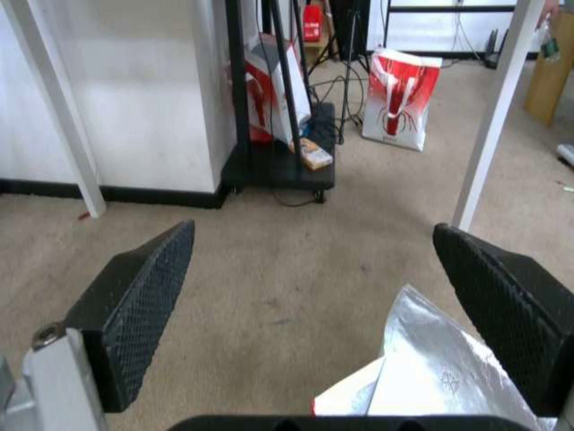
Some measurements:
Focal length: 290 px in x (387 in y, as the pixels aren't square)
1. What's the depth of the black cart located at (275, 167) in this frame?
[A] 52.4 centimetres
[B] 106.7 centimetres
[B]
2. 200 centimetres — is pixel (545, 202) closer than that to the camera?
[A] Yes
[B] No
[A]
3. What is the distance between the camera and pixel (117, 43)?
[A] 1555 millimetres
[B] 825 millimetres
[B]
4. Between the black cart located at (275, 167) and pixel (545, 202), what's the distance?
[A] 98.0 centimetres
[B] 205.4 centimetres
[A]
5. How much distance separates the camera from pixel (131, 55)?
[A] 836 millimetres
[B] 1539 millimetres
[A]
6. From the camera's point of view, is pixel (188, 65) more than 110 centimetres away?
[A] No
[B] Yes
[A]
